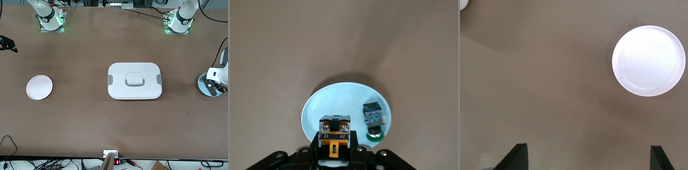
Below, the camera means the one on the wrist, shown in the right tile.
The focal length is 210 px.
- For alignment with the pink plate @ (648, 60), would you move the gripper left or right?
- Right
- Along the gripper's pointing direction, would the pink plate @ (648, 60) lie beyond a 300 mm advance?
- Yep
- Tell me the up/down offset of the pink plate @ (648, 60) relative to the end effector's line of sight in the wrist image.
- Up 52 mm
